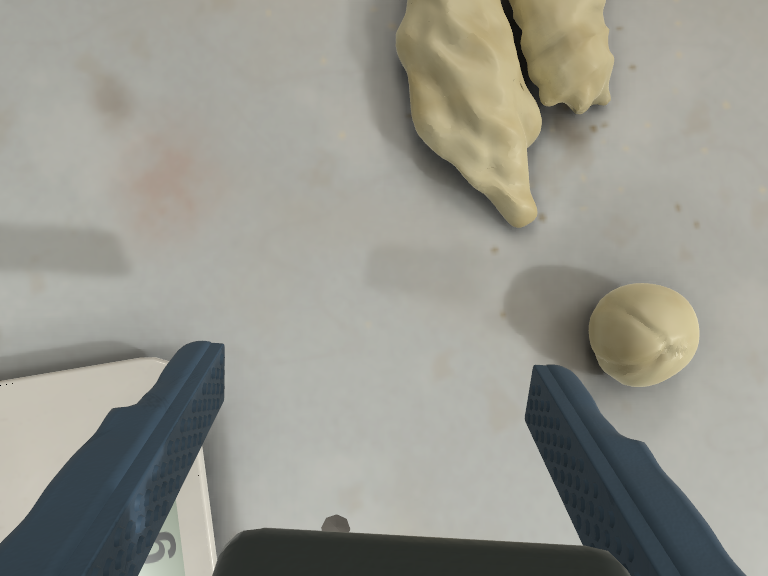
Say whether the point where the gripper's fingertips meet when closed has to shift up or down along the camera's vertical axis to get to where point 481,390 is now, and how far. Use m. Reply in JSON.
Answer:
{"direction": "down", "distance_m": 0.021}

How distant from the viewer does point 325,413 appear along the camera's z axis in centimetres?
27.7

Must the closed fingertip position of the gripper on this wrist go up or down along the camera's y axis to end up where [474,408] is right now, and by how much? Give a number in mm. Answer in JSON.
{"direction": "down", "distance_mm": 29}

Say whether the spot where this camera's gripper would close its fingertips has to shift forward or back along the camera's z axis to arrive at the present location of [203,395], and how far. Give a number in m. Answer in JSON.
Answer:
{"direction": "back", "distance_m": 0.024}

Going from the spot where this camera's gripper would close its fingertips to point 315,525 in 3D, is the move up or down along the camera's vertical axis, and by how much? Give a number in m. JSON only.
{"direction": "down", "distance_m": 0.078}

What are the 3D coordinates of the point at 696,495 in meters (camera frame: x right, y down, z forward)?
(0.140, 0.093, 0.278)

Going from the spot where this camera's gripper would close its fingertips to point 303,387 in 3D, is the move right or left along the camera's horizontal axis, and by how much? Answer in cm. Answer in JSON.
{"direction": "left", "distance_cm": 3.4}

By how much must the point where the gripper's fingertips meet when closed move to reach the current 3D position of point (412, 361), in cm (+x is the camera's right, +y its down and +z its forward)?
(1.4, 0.8, 11.5)

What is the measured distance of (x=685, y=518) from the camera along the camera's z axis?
0.344 ft

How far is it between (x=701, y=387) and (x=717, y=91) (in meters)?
0.144

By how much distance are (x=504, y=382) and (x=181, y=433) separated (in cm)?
18.3

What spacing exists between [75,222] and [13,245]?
0.095 feet

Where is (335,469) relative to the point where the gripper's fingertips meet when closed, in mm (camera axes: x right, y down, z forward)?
(-20, 55, 107)

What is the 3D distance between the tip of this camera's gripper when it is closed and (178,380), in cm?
5.2

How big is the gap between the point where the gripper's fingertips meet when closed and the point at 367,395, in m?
0.114

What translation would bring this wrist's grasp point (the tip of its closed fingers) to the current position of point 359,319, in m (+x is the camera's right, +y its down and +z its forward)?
(-0.010, -0.011, 0.116)

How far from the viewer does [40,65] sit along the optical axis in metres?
0.293

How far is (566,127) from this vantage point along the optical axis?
11.79 inches

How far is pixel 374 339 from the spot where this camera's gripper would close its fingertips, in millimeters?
115

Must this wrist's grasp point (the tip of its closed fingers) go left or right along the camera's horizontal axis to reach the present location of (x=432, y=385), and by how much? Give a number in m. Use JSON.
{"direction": "right", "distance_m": 0.023}
